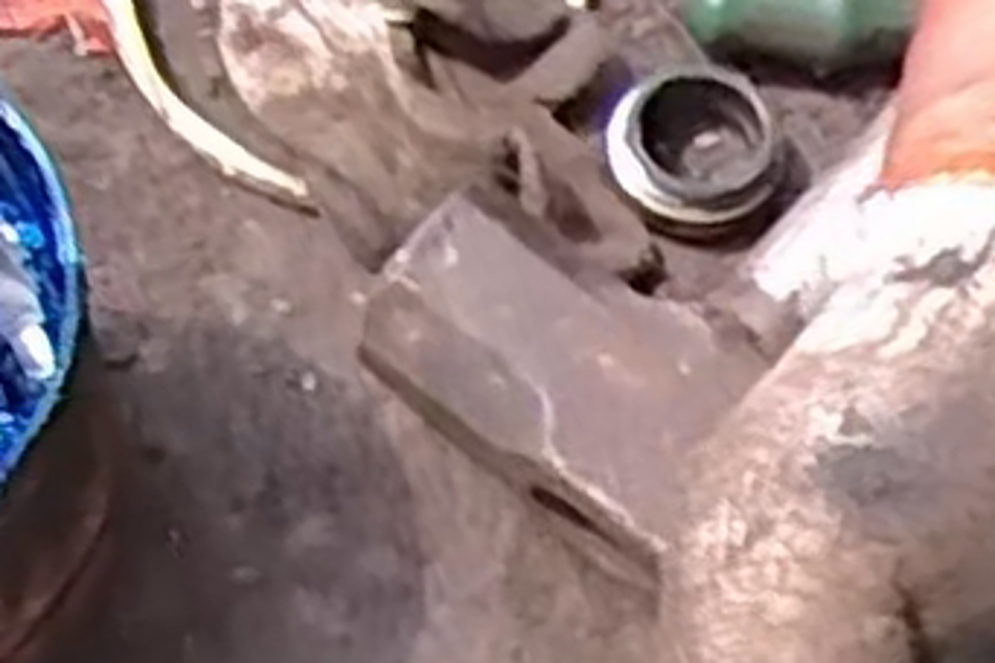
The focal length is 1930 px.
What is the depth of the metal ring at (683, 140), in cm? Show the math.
Opposite edges: (604, 150), (784, 150)
Actual span ~ 4.4 cm
Apparent span = 784 - 604 = 180 px
Depth = focal length * actual span / apparent span = 1930 * 4.4 / 180 = 47.2 cm
